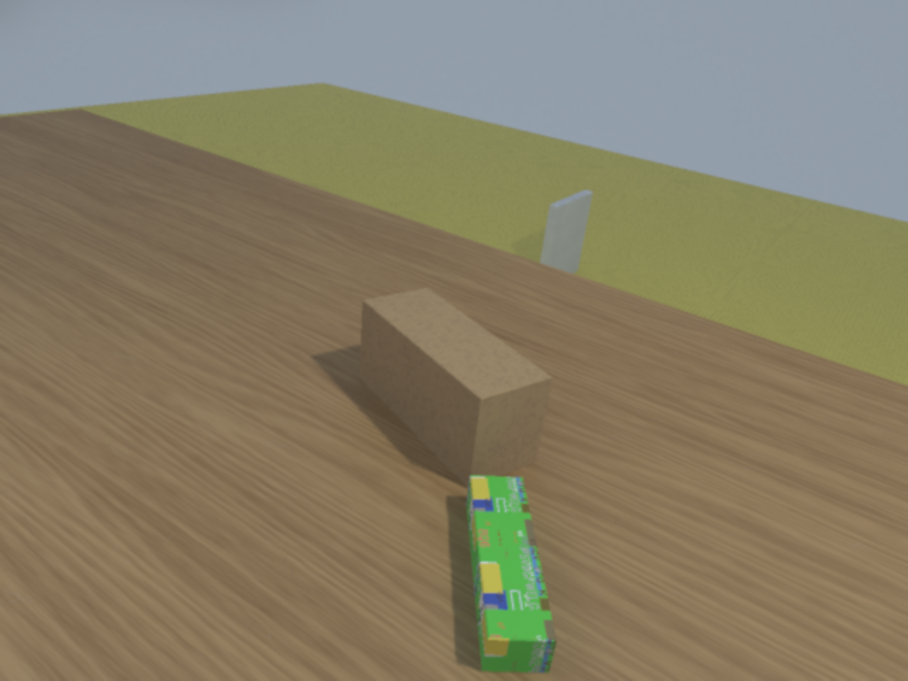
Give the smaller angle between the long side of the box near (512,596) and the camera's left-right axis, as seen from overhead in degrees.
About 87°.

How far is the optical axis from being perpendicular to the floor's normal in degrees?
About 28°.

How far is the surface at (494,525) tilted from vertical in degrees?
About 90°.

